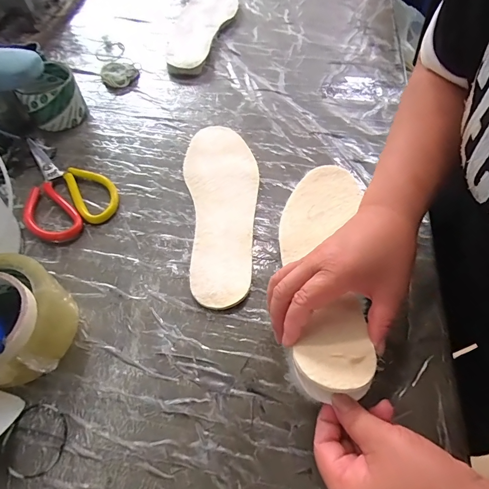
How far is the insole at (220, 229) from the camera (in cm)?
43.3
